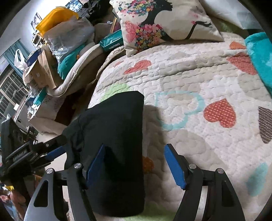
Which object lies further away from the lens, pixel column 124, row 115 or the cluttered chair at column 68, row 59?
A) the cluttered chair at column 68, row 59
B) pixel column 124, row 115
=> A) the cluttered chair at column 68, row 59
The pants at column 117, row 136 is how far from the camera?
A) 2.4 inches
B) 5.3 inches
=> B) 5.3 inches
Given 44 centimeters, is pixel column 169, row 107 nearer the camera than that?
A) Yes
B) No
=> A) Yes
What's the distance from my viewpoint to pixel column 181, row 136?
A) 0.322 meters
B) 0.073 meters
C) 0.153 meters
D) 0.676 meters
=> C) 0.153 meters
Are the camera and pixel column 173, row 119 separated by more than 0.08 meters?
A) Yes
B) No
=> A) Yes
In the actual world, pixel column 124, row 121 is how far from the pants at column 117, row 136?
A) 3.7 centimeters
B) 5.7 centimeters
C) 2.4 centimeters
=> C) 2.4 centimeters
